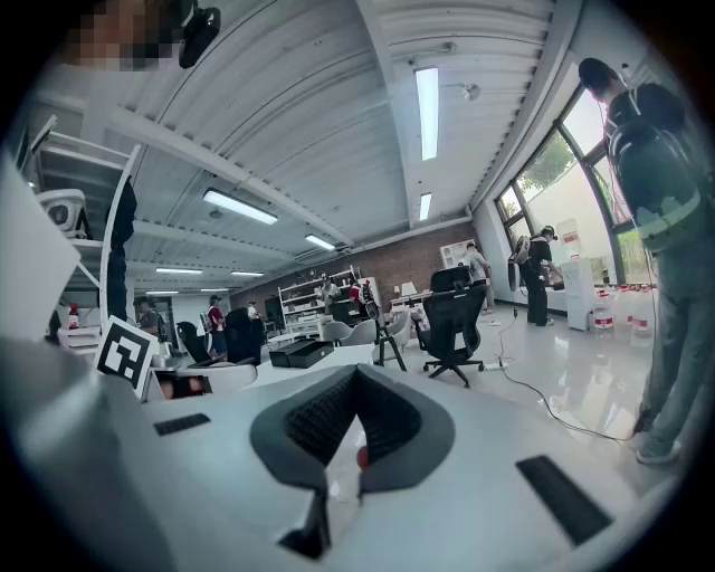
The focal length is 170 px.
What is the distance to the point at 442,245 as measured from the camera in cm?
452.7

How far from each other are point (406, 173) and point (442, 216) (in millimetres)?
2860

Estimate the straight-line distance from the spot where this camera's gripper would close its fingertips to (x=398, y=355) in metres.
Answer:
1.49

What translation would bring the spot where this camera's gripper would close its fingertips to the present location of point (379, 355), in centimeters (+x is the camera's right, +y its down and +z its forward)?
(22.2, 63.5, 140.6)

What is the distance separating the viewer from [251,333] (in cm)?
134.7

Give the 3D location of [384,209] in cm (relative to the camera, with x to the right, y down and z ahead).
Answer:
(65.3, -169.0, 368.0)

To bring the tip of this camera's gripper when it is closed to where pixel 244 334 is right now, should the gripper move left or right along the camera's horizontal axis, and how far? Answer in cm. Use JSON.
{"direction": "left", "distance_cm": 102.5}

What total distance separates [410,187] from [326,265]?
3.54 metres

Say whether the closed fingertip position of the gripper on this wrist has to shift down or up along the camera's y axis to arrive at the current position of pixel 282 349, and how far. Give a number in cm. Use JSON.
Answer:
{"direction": "down", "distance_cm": 31.5}

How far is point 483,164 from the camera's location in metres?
2.33

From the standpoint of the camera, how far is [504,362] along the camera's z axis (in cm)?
132.0

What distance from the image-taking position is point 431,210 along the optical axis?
13.491ft

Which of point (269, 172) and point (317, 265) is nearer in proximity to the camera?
point (269, 172)

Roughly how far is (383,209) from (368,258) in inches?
65.03

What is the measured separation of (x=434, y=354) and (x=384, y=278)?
3.58 metres

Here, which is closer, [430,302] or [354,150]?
[430,302]

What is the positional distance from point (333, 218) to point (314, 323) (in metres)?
2.29

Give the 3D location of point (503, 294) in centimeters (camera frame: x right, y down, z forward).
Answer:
(378.3, 29.6, 355.2)

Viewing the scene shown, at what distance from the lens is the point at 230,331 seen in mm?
1388

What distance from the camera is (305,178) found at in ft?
7.20

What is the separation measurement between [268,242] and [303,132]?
10.252 feet

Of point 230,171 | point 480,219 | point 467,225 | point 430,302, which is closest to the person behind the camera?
point 430,302

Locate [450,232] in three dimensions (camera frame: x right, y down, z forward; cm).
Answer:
(276.2, -146.6, 447.8)

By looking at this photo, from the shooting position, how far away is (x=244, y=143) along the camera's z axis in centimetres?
132.3

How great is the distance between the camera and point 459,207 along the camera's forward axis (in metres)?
4.09

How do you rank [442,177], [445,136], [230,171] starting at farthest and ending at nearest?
[442,177] → [445,136] → [230,171]
